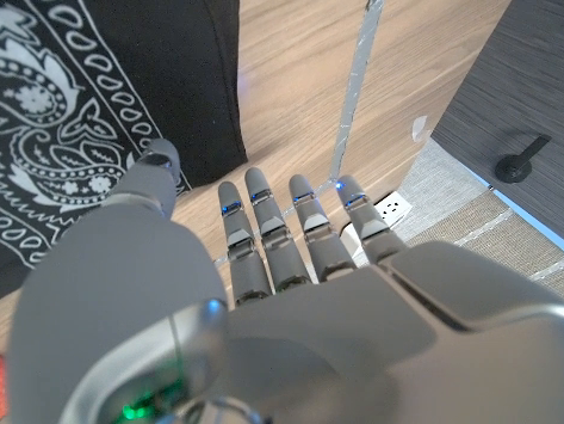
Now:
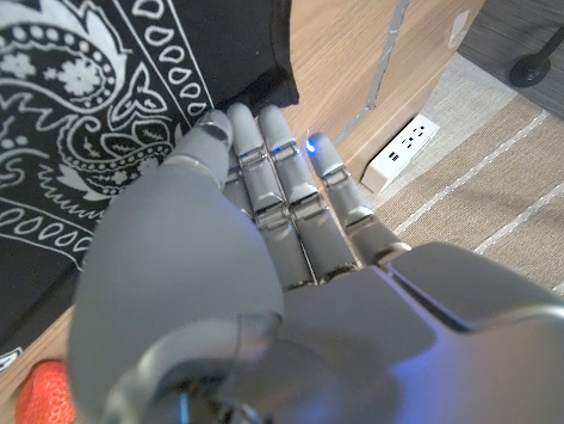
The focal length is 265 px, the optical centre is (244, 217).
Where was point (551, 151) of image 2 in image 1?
[514, 246]
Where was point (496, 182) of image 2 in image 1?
hidden
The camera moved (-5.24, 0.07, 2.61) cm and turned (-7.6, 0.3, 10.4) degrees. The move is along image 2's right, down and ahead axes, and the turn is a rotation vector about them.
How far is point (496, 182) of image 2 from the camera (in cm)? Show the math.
Match in image 1: hidden, so can't triangulate
Estimated depth ~ 52.7 cm
